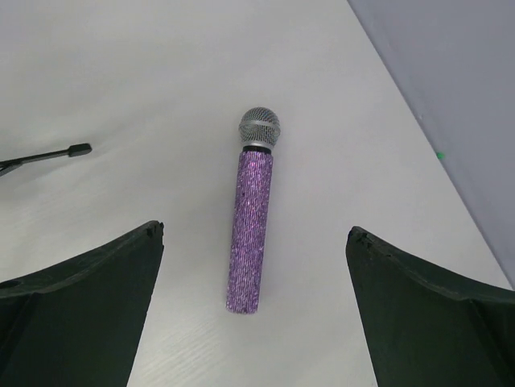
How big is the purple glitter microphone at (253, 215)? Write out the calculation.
True size ≈ 23.4 cm
Edges: (246, 312), (261, 107)
Size in pixels = √((261 − 246)² + (312 − 107)²) = 206 px
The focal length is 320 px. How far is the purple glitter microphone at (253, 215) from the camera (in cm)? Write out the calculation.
Depth = focal length × true size / size in pixels = 320 × 23.4 / 206 = 36.3 cm
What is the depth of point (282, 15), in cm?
44.8
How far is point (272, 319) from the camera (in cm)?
38.2
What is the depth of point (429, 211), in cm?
46.7
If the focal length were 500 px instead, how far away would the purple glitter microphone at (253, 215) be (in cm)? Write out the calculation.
Depth = focal length × true size / size in pixels = 500 × 23.4 / 206 = 56.8 cm
